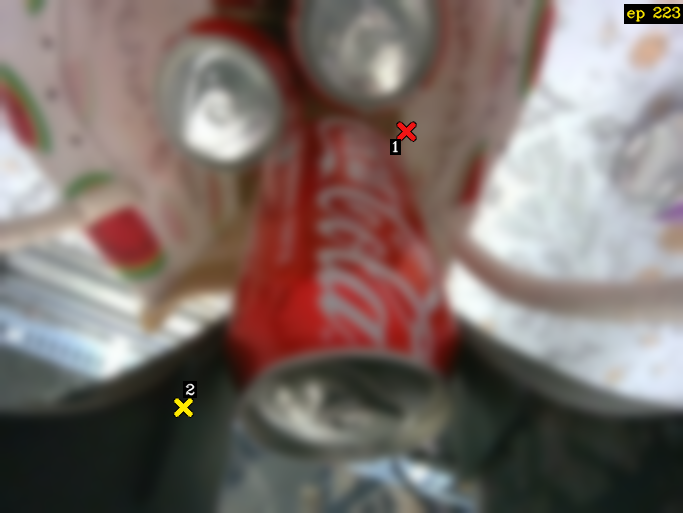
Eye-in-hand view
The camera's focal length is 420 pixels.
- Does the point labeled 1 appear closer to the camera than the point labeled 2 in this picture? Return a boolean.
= false
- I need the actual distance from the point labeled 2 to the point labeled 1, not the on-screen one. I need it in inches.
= 8.6
